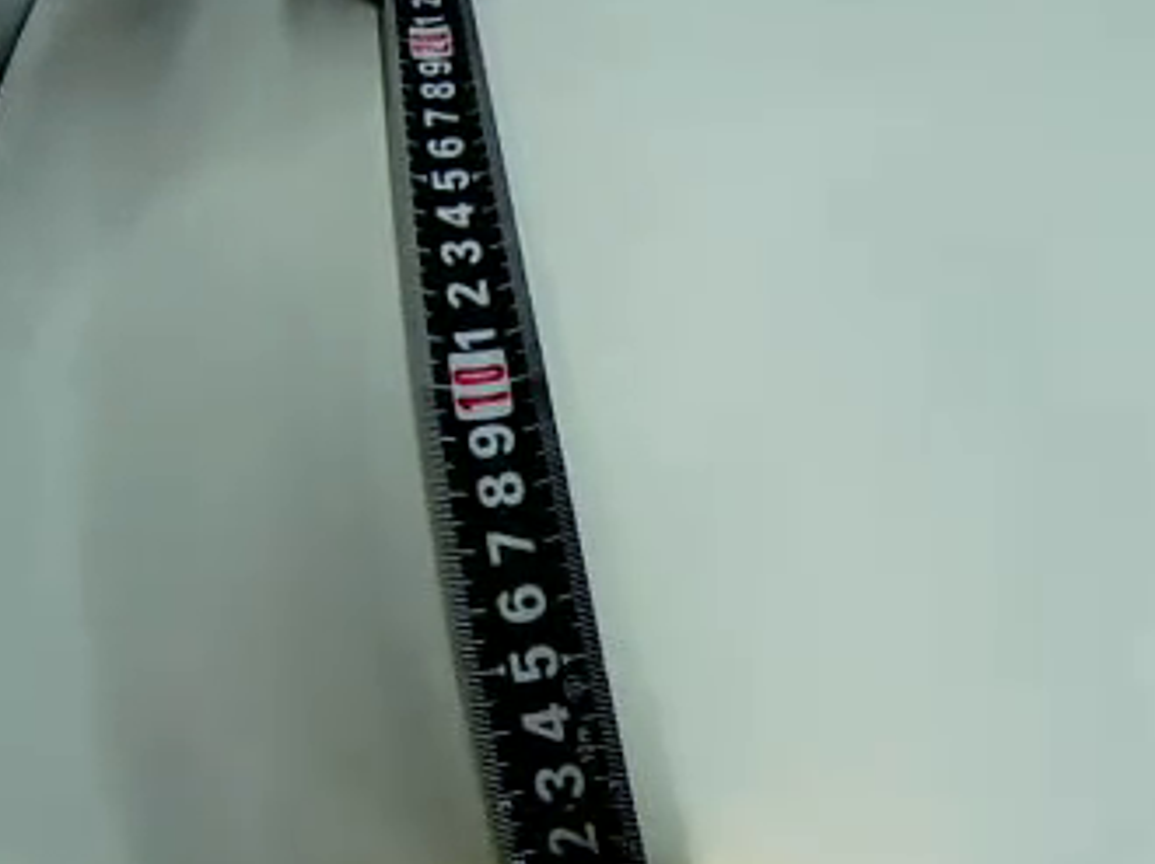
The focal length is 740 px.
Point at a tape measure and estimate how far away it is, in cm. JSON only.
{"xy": [512, 571], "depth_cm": 12.2}
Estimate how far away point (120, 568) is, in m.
0.142
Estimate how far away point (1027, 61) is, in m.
0.157
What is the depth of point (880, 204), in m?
0.149
